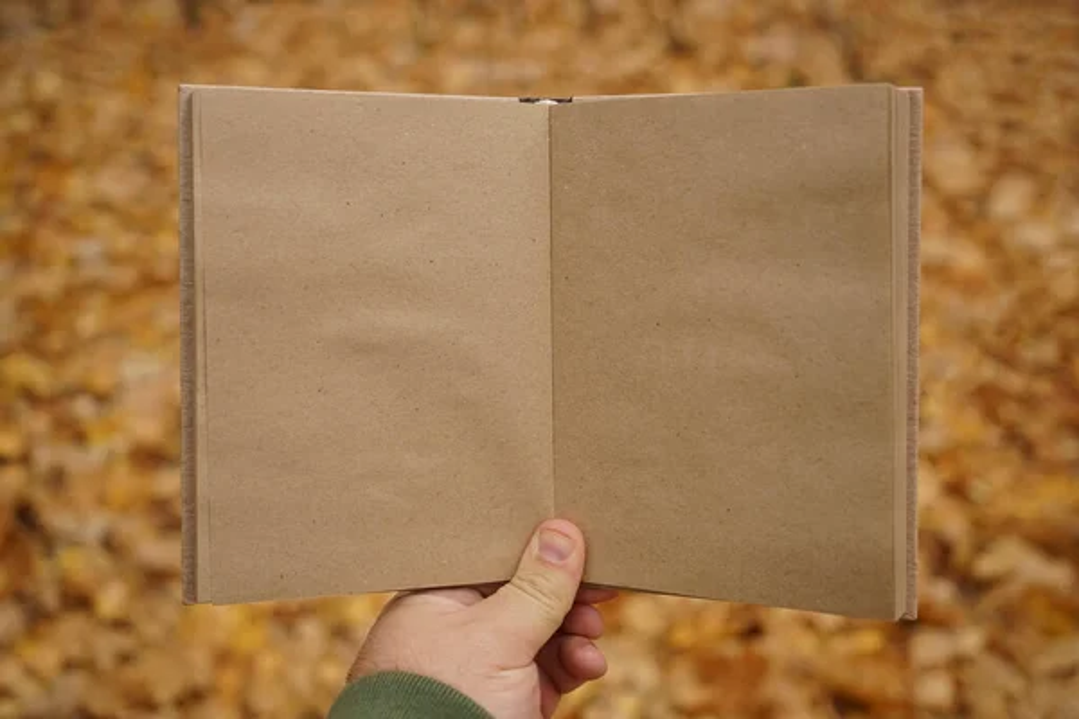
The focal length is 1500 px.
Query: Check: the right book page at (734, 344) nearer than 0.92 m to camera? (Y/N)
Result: Y.
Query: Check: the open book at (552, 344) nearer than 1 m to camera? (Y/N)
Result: Y.
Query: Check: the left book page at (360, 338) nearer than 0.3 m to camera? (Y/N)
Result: N.
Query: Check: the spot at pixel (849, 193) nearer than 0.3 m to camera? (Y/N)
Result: N.
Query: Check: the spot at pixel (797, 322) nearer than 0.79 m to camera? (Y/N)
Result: Y.
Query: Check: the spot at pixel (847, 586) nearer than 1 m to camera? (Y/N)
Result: Y.
